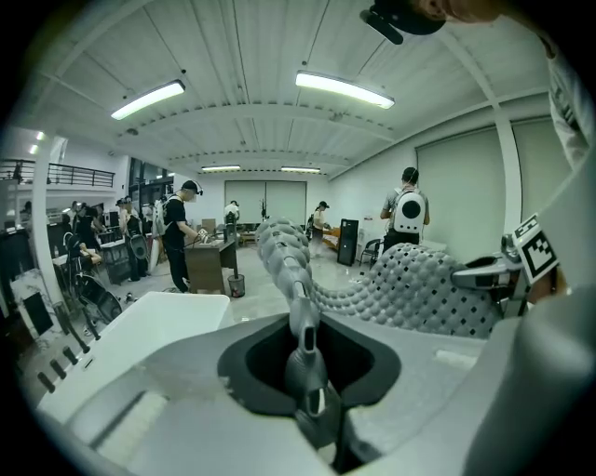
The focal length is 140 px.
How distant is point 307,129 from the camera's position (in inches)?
90.37

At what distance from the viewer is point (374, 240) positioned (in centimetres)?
290.4

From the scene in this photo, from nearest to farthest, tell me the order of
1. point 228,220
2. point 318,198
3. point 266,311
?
1. point 266,311
2. point 228,220
3. point 318,198

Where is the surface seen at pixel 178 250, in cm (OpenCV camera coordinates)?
(-141.2, 11.3, 131.8)

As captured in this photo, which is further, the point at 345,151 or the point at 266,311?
the point at 345,151

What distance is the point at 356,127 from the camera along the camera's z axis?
1826 millimetres

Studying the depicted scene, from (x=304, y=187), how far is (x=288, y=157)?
1408 mm

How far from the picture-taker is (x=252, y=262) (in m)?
3.048

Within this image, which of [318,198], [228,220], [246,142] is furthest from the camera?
[318,198]

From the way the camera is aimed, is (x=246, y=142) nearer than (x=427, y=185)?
No

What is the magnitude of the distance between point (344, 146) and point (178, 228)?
3541 mm

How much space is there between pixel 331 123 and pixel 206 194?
14.641 ft

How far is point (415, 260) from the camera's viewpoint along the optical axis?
10.29 inches

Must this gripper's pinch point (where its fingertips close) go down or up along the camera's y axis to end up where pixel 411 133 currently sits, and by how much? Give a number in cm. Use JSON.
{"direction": "up", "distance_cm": 183.9}

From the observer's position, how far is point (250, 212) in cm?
460.8

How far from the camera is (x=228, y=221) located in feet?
12.757

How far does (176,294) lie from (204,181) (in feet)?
15.579

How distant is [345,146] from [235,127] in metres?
2.428

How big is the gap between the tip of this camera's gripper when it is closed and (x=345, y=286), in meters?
2.262

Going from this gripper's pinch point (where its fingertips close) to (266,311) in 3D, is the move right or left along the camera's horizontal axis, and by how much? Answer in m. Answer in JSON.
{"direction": "left", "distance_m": 0.402}

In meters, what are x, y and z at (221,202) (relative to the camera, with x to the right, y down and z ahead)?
(-2.741, -1.328, 4.369)

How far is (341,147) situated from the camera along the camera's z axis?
2933 millimetres

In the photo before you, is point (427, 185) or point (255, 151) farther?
point (255, 151)

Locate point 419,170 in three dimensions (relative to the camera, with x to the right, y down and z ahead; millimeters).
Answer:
(2097, -1247, 1901)

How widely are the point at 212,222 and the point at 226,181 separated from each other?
1517 mm

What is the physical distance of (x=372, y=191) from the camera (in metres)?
3.012

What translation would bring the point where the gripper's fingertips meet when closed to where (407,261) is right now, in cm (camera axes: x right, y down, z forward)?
(23.6, -0.5, 16.7)
